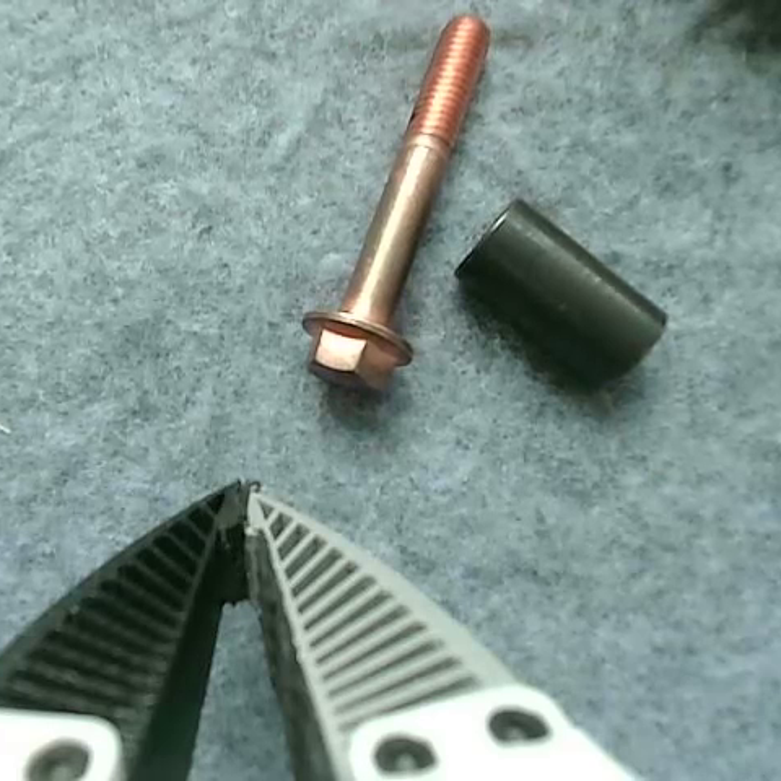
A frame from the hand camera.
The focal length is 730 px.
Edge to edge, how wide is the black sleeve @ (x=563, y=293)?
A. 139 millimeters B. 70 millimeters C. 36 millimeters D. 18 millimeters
D
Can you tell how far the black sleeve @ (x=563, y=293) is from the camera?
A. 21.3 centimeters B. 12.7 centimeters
B
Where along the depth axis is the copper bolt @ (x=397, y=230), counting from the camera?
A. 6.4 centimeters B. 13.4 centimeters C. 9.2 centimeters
B
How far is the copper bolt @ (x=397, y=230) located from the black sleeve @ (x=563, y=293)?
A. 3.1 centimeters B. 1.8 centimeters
A
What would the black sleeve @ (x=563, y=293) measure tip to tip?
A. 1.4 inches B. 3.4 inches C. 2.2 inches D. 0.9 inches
A
